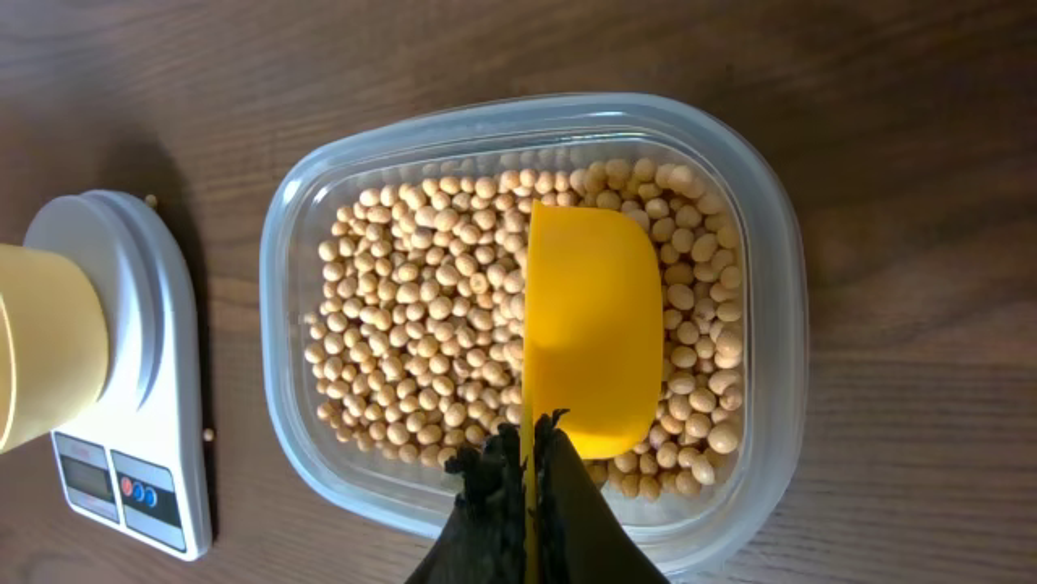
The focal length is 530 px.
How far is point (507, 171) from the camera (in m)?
0.157
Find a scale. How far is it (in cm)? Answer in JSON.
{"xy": [127, 446], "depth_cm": 32.0}
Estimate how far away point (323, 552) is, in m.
0.278
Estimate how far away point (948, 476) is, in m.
0.153
